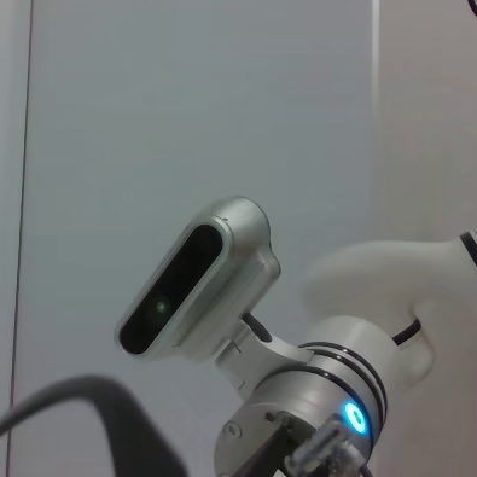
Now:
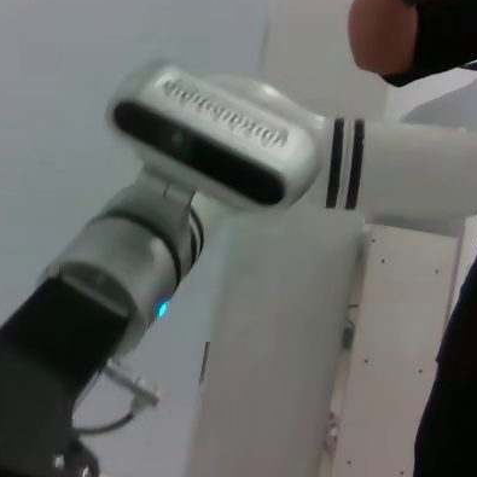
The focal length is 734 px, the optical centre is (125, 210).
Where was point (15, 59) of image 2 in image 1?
[129, 150]
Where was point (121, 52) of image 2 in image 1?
[230, 124]
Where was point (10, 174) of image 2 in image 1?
[141, 259]
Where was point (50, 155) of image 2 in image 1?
[176, 235]
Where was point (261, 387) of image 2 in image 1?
[445, 445]
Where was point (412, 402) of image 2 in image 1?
out of view
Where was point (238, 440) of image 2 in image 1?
out of view
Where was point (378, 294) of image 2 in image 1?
out of view
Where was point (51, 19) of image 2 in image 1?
[158, 106]
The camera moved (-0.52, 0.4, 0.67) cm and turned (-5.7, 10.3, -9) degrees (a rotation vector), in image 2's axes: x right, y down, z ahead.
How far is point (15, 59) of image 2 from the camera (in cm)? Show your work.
In image 1: (129, 150)
Lens distortion: small
Without the rotation = (129, 150) rotated by (5.7, -10.3, 9) degrees = (11, 65)
Parallax in y = 65 - 59 = 6 px, too small to triangulate
Depth by eye ≈ 81.3 cm
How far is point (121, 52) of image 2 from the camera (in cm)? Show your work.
In image 1: (230, 124)
Lens distortion: small
Without the rotation = (230, 124) rotated by (5.7, -10.3, 9) degrees = (116, 58)
Parallax in y = 58 - 52 = 6 px, too small to triangulate
Depth by eye ≈ 80.1 cm
